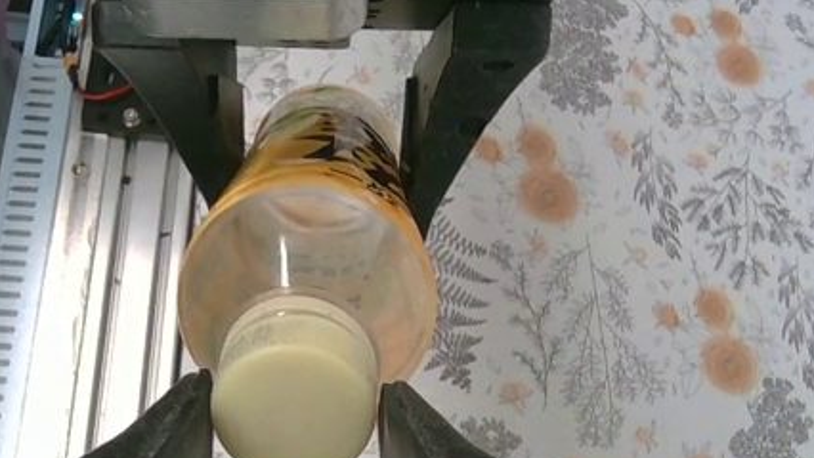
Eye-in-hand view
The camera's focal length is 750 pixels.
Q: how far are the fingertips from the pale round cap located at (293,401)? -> 16 mm
